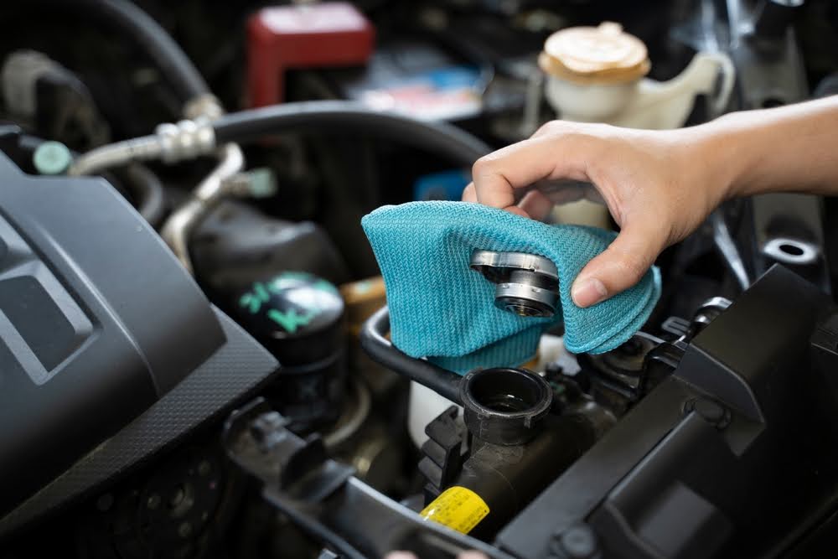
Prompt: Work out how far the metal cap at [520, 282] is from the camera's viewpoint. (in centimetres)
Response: 60.6 centimeters

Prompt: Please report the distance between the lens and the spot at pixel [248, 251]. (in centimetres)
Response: 87.0 centimeters

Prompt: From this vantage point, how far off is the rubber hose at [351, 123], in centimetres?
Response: 91.0 centimeters

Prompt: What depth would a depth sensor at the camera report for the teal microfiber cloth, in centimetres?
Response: 63.6 centimeters

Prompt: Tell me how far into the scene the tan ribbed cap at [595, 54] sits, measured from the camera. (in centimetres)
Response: 81.9 centimeters

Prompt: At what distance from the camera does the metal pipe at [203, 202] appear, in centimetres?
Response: 87.5 centimeters

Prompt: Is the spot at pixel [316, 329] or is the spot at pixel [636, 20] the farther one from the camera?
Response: the spot at pixel [636, 20]

